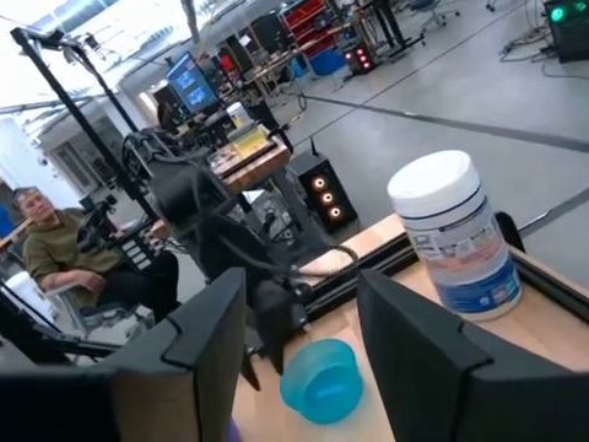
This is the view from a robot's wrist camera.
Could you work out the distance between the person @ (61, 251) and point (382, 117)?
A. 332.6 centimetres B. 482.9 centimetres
A
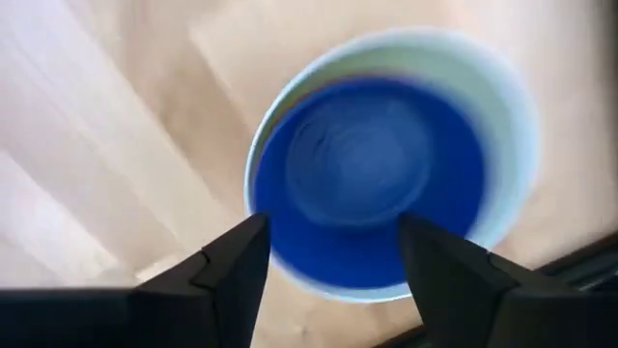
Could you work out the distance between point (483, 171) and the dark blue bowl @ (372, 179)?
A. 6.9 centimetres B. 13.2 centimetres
A
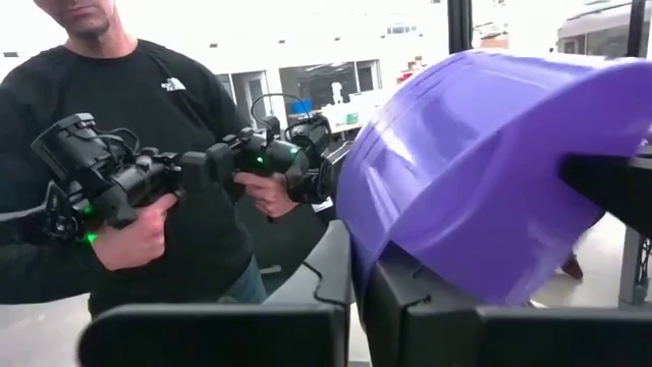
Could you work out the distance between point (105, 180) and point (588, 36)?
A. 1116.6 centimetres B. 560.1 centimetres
B
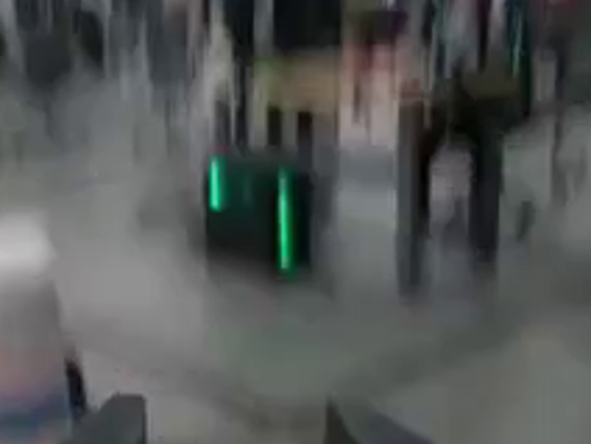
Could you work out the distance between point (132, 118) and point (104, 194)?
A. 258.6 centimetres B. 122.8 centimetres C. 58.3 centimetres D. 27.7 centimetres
C
